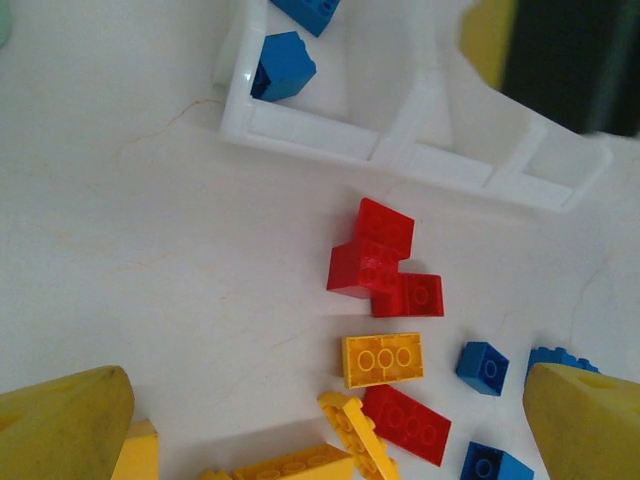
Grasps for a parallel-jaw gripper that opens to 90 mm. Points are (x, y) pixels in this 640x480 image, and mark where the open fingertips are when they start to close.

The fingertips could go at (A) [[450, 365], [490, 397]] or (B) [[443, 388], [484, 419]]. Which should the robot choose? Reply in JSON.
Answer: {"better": "A", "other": "misses"}

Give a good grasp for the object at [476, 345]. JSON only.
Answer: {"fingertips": [[468, 402], [483, 336]]}

